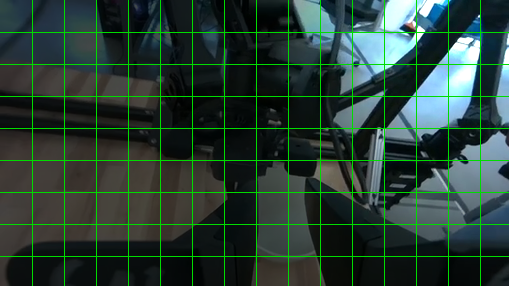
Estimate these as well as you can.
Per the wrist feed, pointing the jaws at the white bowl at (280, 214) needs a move down.
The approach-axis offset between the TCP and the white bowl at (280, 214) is 10.3 in.
